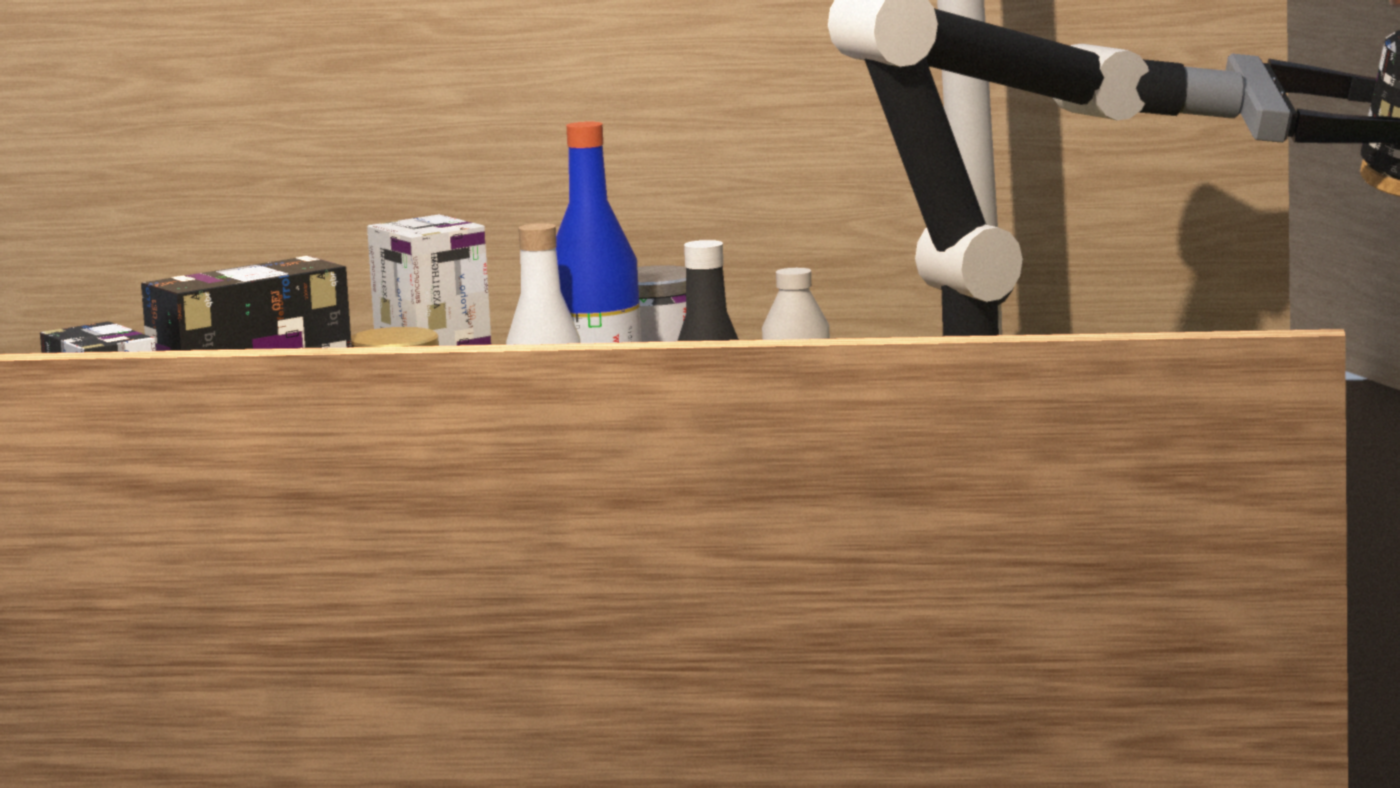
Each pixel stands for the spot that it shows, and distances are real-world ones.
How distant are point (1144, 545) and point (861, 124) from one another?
1.112 metres

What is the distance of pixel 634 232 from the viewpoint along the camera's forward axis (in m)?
3.511

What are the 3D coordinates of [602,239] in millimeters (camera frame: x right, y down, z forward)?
(-80, -127, 3016)

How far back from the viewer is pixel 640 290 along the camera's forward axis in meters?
3.200

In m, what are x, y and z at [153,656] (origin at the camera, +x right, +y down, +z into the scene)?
(-0.375, 0.180, 2.519)

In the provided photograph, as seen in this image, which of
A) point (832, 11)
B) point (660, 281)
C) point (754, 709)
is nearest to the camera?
point (754, 709)

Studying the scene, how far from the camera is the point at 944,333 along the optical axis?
2.983 m

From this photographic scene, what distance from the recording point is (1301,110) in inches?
122.94

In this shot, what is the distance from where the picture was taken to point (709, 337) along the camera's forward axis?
9.348ft

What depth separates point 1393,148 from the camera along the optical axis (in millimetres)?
3172

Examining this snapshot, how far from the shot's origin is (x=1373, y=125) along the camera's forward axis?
3.136 meters

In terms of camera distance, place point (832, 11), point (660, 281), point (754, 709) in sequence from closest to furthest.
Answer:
point (754, 709)
point (832, 11)
point (660, 281)

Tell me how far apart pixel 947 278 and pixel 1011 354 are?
0.563 meters

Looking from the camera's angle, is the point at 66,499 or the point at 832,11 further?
the point at 832,11

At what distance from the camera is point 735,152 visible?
348.2 centimetres

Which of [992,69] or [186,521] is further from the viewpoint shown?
[992,69]

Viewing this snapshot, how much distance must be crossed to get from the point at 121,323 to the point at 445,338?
23.53 inches

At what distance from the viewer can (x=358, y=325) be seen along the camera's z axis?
3565mm

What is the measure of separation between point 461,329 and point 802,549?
2.434 ft

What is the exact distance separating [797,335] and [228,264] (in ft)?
2.354

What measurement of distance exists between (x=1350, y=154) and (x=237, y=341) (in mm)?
4786

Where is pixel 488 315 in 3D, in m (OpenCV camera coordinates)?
(-0.180, -0.067, 3.130)

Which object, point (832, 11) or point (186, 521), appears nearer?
point (186, 521)
